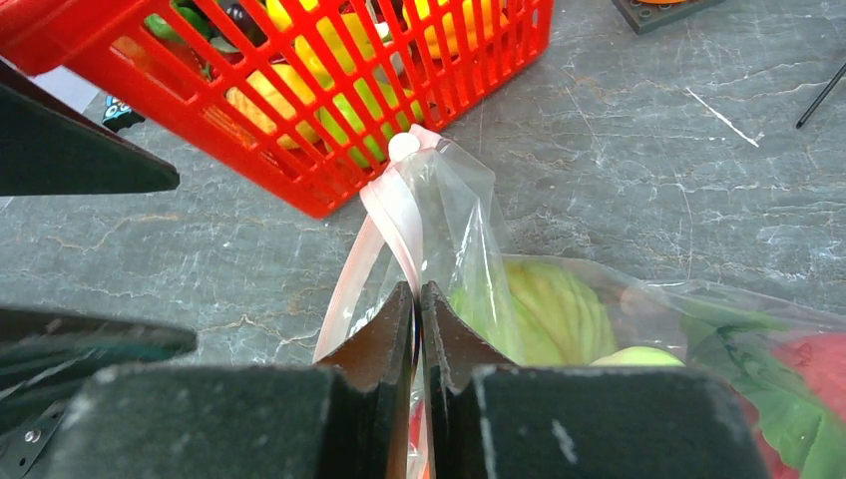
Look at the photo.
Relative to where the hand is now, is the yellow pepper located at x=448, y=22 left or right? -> Right
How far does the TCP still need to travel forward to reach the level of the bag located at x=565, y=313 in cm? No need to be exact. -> 5 centimetres
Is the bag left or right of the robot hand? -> Right
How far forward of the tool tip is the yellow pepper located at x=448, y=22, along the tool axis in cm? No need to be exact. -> 23 centimetres
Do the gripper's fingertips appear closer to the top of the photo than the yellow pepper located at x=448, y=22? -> No
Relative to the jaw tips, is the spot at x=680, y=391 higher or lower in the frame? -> Lower
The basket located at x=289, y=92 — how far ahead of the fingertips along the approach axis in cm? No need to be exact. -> 14 centimetres
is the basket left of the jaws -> Yes
